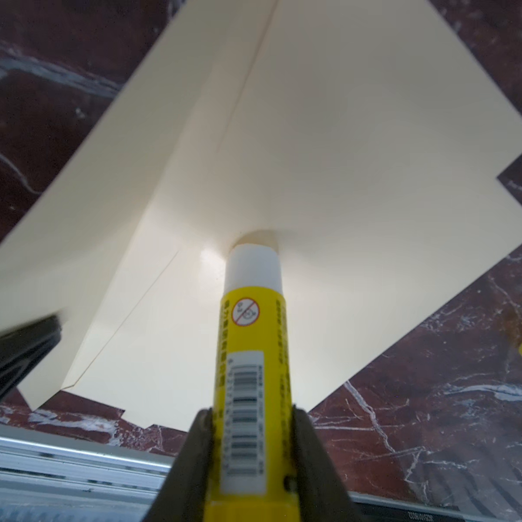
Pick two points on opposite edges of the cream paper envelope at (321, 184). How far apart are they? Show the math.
Actual span ≈ 22.4 cm
Edge pixels: (76, 382), (473, 63)
Span in the image = √((473 − 76)² + (382 − 63)²) = 509 px
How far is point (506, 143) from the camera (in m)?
0.112
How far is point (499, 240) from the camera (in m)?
0.138
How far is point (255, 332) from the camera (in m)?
0.095
